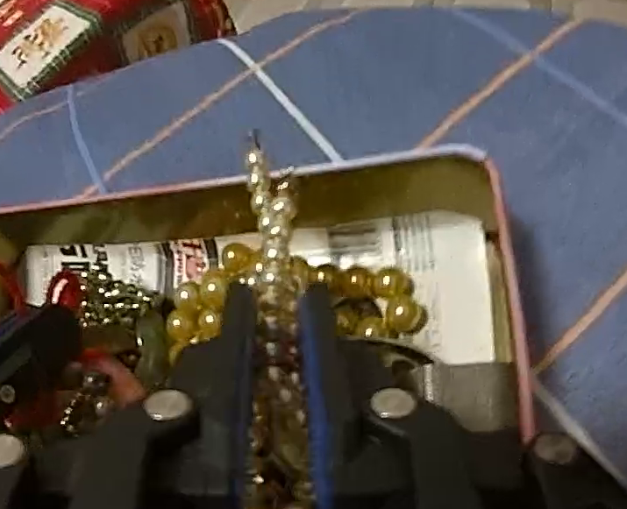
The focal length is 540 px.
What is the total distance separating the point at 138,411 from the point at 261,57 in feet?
0.672

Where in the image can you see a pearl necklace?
(272,217)

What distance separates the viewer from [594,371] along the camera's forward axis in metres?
0.141

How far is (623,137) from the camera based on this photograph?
0.555 ft

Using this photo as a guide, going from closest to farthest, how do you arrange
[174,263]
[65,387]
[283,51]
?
[65,387], [174,263], [283,51]

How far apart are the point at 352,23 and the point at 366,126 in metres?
0.069

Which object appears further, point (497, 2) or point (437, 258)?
point (497, 2)

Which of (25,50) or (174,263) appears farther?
(25,50)

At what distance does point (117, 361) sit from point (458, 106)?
155 millimetres

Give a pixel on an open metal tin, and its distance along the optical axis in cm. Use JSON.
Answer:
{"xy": [504, 235], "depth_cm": 12.3}

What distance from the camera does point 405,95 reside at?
20.9cm

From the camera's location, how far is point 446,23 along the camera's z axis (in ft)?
0.732

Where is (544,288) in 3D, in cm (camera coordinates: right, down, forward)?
(7.2, 1.3, 15.8)

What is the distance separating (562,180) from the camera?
0.564ft

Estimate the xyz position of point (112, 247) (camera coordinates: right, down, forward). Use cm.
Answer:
(-7.9, -0.1, 20.2)

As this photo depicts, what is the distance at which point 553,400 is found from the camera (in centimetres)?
14.2

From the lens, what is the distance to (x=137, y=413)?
0.255 feet

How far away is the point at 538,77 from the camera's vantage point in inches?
7.63

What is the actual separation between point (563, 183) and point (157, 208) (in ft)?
0.456
